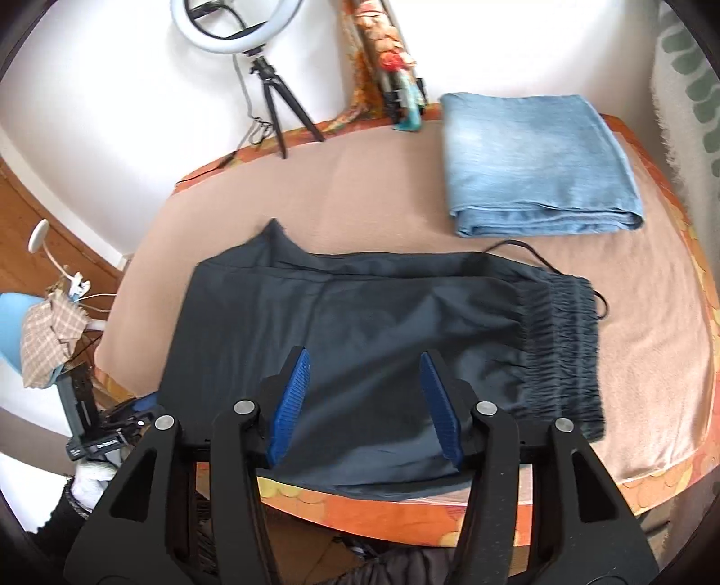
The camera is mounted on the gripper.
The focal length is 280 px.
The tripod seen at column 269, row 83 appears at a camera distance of 374 mm.
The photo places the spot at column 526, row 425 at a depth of 68 mm.
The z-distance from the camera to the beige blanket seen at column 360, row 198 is 379 mm.
